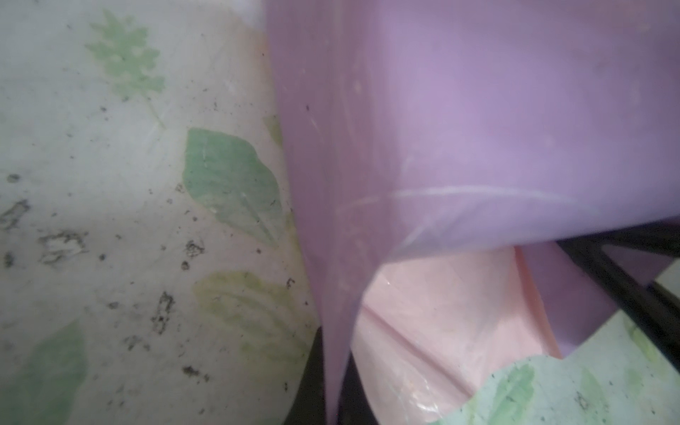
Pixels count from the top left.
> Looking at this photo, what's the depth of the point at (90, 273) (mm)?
78 millimeters
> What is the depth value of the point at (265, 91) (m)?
0.108 meters
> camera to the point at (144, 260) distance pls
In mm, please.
83 millimeters
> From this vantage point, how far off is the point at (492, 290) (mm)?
128 millimeters
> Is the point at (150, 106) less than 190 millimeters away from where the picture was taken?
yes
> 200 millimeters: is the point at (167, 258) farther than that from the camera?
no
